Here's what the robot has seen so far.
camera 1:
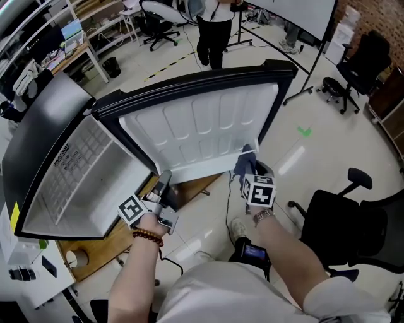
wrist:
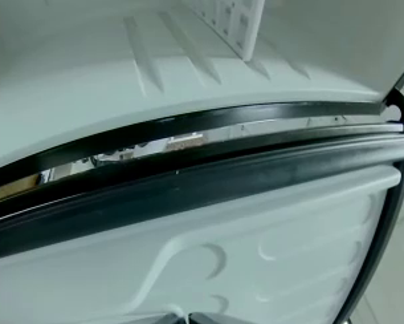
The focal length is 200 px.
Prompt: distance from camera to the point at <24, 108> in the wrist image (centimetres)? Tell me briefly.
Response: I'd say 12.3 cm.

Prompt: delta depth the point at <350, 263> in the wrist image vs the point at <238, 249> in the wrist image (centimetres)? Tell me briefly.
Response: Around 5.5 cm deeper.

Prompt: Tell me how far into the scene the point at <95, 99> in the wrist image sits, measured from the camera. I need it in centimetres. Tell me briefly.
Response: It's about 12.8 cm away.

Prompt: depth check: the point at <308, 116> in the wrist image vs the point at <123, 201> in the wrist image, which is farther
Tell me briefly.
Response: The point at <308, 116> in the wrist image is more distant.

